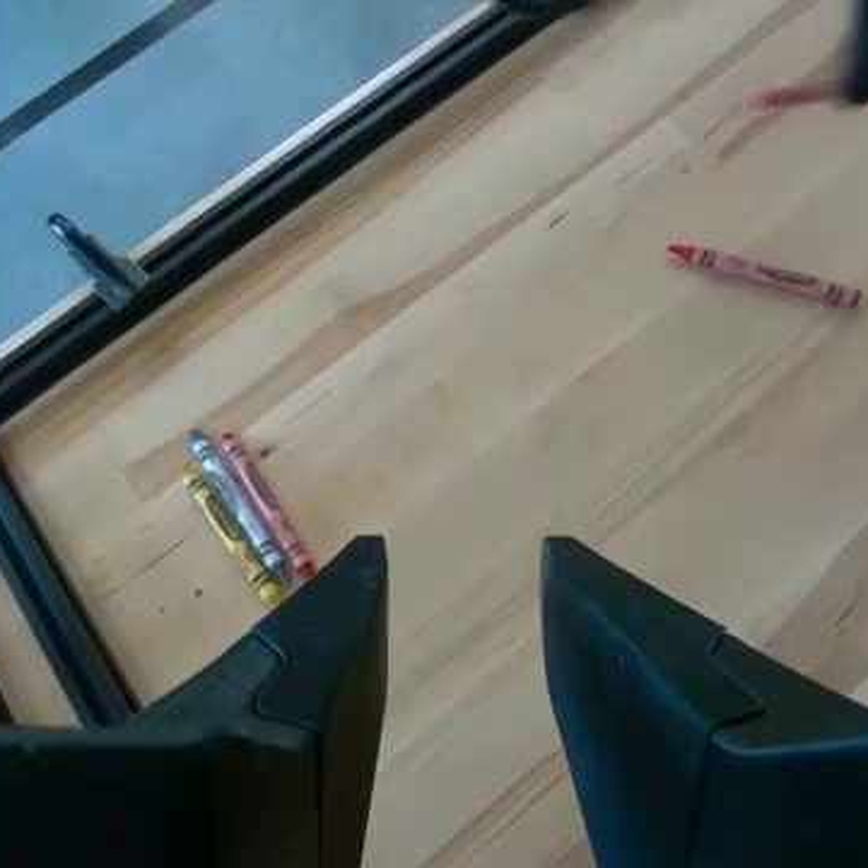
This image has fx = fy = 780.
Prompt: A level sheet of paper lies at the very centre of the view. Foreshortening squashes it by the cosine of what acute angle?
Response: approx. 22 degrees

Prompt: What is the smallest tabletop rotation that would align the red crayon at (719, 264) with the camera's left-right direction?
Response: approx. 22 degrees

